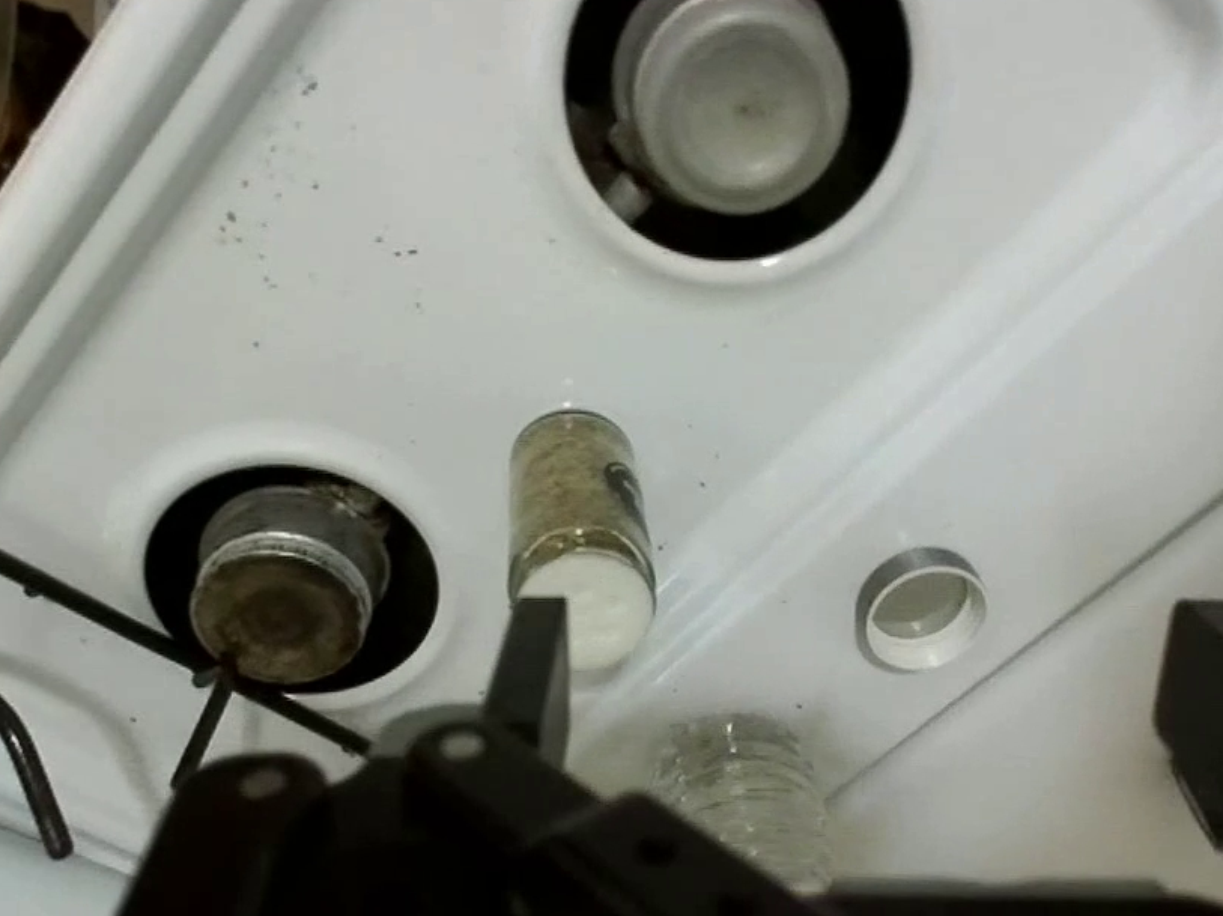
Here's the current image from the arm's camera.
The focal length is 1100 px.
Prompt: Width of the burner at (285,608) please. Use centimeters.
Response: Width-wise, the burner at (285,608) comes in at 6.4 centimeters.

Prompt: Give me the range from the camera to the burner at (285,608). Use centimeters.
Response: From the lens, the burner at (285,608) is about 38.3 centimeters away.

